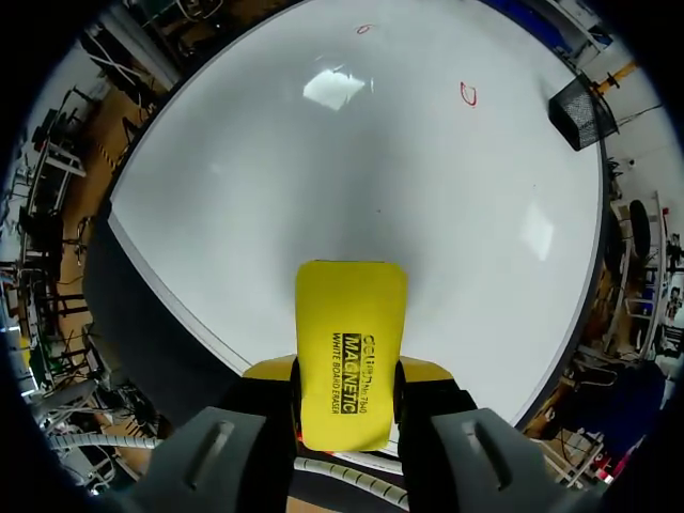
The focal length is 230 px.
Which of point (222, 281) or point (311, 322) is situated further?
point (222, 281)

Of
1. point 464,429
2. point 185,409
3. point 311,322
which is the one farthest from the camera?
point 185,409

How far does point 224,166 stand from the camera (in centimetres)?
16.4

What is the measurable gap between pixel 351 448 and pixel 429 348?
0.104 m

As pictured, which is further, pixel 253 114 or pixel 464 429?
pixel 253 114

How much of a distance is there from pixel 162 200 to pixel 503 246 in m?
0.326

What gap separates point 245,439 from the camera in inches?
1.63

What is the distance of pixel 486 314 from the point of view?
0.164 metres

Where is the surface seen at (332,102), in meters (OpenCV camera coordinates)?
(-0.013, -0.144, 0.166)

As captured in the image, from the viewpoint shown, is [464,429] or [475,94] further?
[475,94]

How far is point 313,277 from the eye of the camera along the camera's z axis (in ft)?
0.290

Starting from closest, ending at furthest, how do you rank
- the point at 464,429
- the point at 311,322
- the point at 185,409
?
the point at 464,429 < the point at 311,322 < the point at 185,409

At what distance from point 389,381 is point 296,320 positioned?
1.86 inches

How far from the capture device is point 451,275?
0.538 ft

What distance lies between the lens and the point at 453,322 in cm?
16.3

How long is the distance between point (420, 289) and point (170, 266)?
0.721 ft

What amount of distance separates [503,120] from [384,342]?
259 millimetres

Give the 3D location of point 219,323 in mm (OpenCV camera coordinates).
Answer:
(-107, 51, 161)

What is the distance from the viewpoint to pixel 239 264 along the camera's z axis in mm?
163

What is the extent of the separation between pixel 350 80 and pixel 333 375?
23.7 cm

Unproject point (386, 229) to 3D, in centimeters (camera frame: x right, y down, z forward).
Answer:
(2.9, -2.4, 16.4)

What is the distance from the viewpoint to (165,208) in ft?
0.534

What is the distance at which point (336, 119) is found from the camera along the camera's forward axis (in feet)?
0.543
